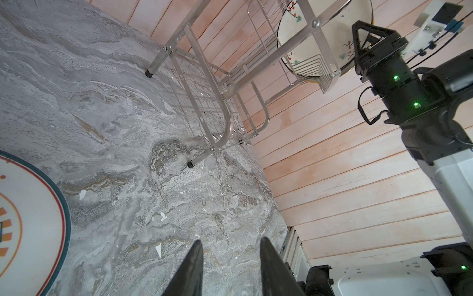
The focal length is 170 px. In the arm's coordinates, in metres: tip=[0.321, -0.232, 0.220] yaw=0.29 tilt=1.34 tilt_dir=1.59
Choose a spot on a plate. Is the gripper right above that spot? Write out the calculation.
Plate: pixel (35, 217)
Where the gripper would land: (95, 287)
Gap right in the image ≈ -0.085 m
Gap up in the image ≈ 0.047 m
Image right, in the arm's axes = (cos(yaw), sin(yaw)) = (cos(0.29), sin(0.29)) = (0.958, 0.286)
Image up, in the arm's axes = (-sin(yaw), cos(yaw)) = (-0.286, 0.958)
Move = gap right × image right + gap up × image up = -0.085 × (0.958, 0.286) + 0.047 × (-0.286, 0.958) = (-0.095, 0.021) m
Target = tip + move = (0.321, -0.232) + (-0.095, 0.021) = (0.226, -0.211) m
Distance to move = √((-0.095)² + 0.021²) = 0.097 m
Lined up (within 0.02 m)? 0.097 ≥ 0.02, so no
